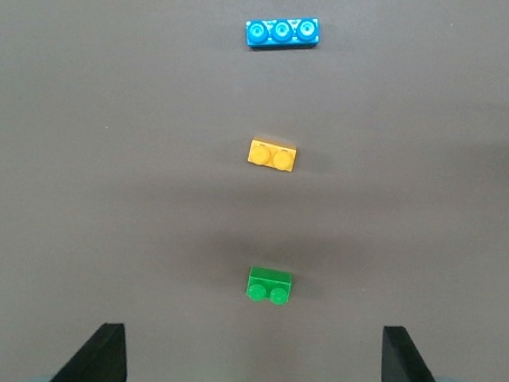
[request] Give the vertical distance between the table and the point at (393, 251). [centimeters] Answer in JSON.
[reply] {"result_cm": 0.0}
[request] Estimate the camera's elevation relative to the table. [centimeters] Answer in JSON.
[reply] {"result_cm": 62.5}
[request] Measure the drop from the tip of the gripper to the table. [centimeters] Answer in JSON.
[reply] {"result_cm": 47.8}
